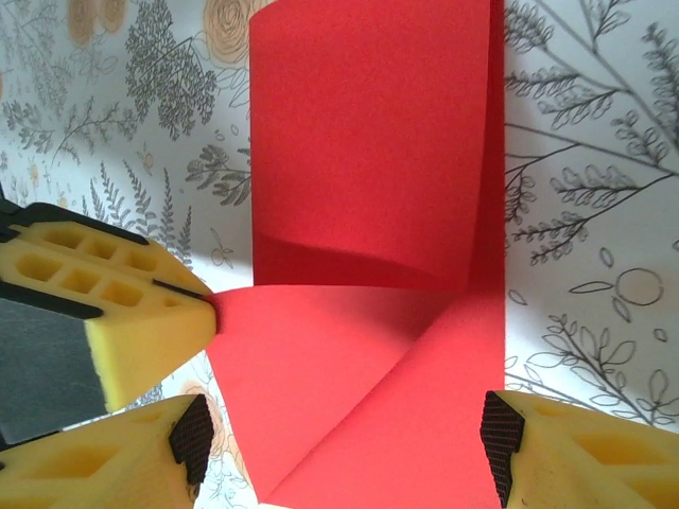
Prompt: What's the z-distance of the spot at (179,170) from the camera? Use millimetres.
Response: 204

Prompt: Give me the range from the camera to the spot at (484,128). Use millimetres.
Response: 113

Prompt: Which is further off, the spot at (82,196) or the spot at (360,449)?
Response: spot at (82,196)

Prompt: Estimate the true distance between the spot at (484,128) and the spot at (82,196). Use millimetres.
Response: 269

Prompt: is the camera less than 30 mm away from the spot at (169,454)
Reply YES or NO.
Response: NO

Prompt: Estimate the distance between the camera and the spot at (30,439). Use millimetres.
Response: 122

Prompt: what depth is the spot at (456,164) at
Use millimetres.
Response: 119

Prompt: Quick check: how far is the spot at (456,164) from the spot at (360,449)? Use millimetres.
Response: 104

